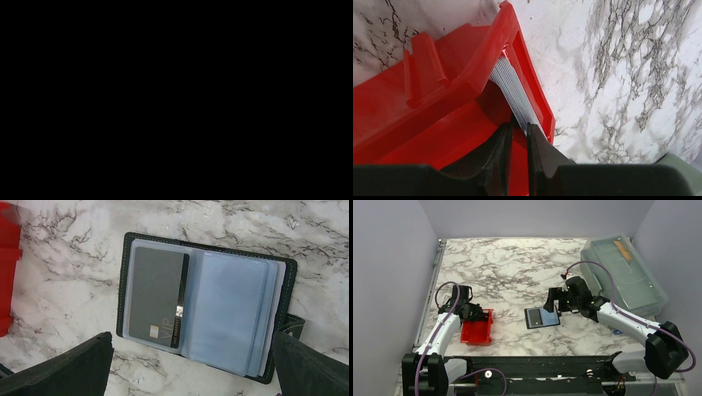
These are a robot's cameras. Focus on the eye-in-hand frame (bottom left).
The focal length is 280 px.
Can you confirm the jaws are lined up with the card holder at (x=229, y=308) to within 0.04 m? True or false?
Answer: false
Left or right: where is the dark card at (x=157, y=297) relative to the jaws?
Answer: For the dark card at (x=157, y=297), it's left.
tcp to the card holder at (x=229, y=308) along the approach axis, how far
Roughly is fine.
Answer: That'd be 0.06 m.
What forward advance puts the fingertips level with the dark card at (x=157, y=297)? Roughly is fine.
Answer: The dark card at (x=157, y=297) is 0.09 m ahead.
